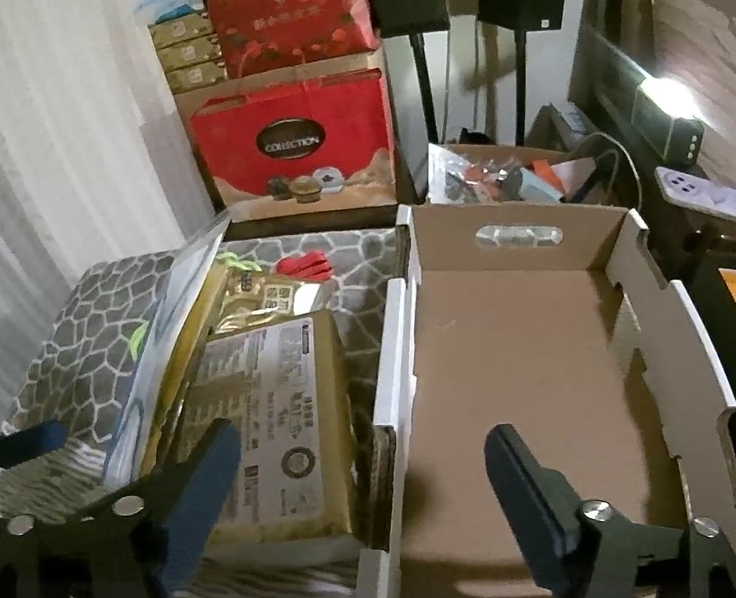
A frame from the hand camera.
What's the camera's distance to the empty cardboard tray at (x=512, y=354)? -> Roughly 253 mm.
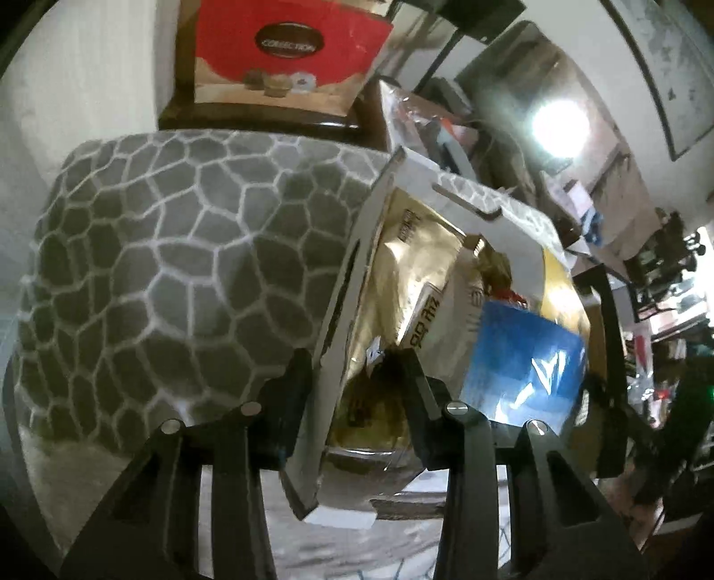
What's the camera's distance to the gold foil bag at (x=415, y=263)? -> Roughly 110 mm.
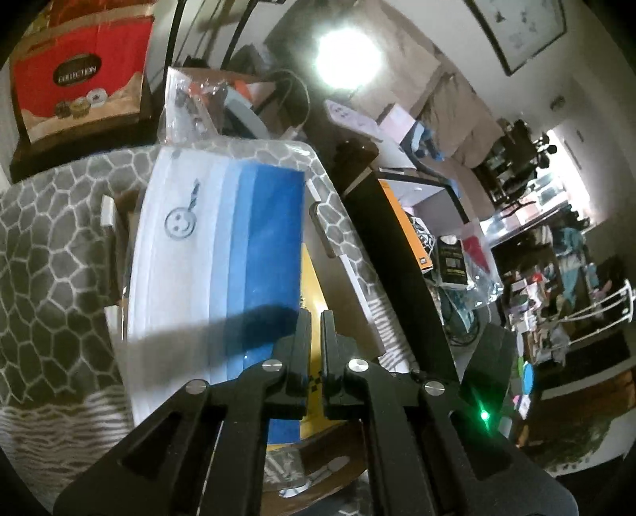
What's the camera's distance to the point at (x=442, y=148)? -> Roughly 1237 mm.
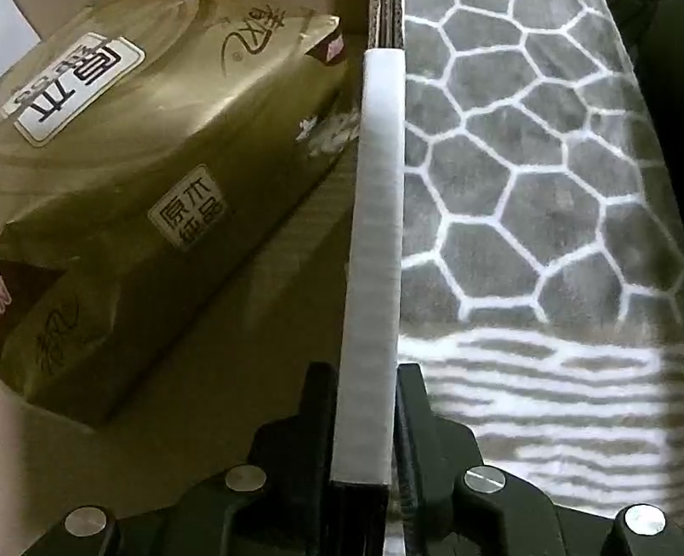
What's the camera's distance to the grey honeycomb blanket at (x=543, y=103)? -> Roughly 176 mm.
